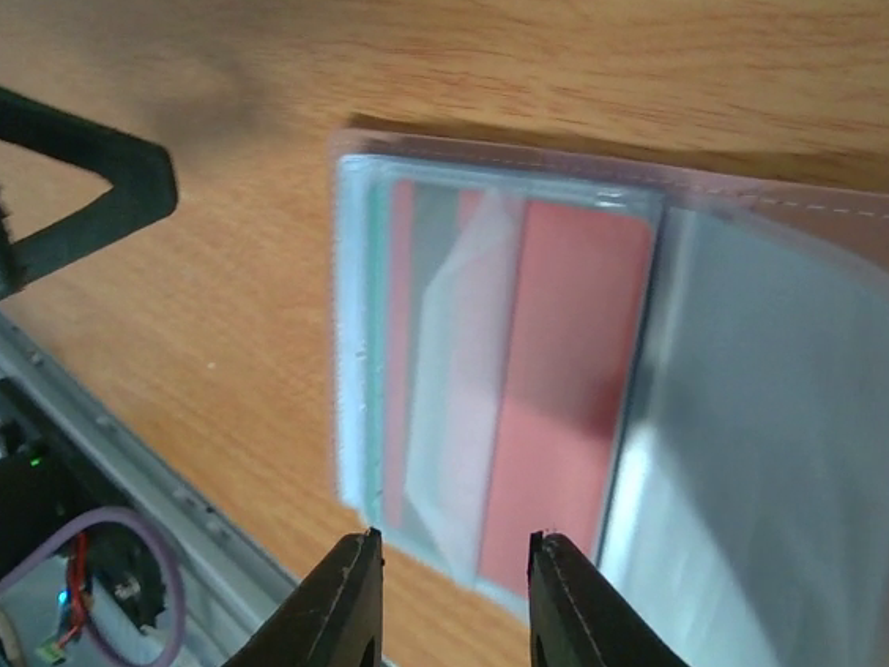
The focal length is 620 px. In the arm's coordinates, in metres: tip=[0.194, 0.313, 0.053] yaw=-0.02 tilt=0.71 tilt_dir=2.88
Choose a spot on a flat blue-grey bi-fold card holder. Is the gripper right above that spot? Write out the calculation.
Flat blue-grey bi-fold card holder: at (645, 368)
Spot straight below the gripper: (563, 486)
Offset right in the picture ≈ 0.012 m
Offset up in the picture ≈ 0.026 m
Picture right, in the arm's axes = (cos(yaw), sin(yaw)) = (cos(-0.02), sin(-0.02)) = (1.000, -0.020)
Picture up, in the arm's axes = (-sin(yaw), cos(yaw)) = (0.020, 1.000)
Move = offset right × picture right + offset up × picture up = 0.012 × (1.000, -0.020) + 0.026 × (0.020, 1.000) = (0.013, 0.026) m
Target = tip + move = (0.194, 0.313) + (0.013, 0.026) = (0.207, 0.339) m
Distance to move = √(0.013² + 0.026²) = 0.029 m
Lined up (within 0.02 m)? 0.029 ≥ 0.02, so no
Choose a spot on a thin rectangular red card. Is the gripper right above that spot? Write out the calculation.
Thin rectangular red card: at (565, 385)
Spot straight below the gripper: (563, 486)
Offset right in the picture ≈ 0.000 m
Offset up in the picture ≈ 0.021 m
Picture right, in the arm's axes = (cos(yaw), sin(yaw)) = (cos(-0.02), sin(-0.02)) = (1.000, -0.020)
Picture up, in the arm's axes = (-sin(yaw), cos(yaw)) = (0.020, 1.000)
Move = offset right × picture right + offset up × picture up = 0.000 × (1.000, -0.020) + 0.021 × (0.020, 1.000) = (0.000, 0.021) m
Target = tip + move = (0.194, 0.313) + (0.000, 0.021) = (0.194, 0.334) m
Distance to move = √(0.000² + 0.021²) = 0.021 m
Lined up (within 0.02 m)? 0.021 ≥ 0.02, so no
